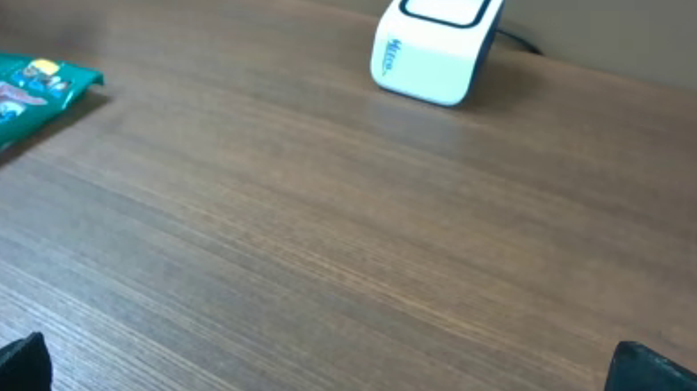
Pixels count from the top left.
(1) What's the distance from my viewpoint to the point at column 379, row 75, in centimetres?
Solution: 50.8 cm
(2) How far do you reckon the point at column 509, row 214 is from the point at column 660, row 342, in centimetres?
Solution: 11.6 cm
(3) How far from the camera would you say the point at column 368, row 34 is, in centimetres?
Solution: 60.7 cm
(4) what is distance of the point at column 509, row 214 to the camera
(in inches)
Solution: 15.5 in
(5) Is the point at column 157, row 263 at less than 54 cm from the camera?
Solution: yes
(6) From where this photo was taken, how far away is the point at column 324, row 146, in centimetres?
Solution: 43.8 cm
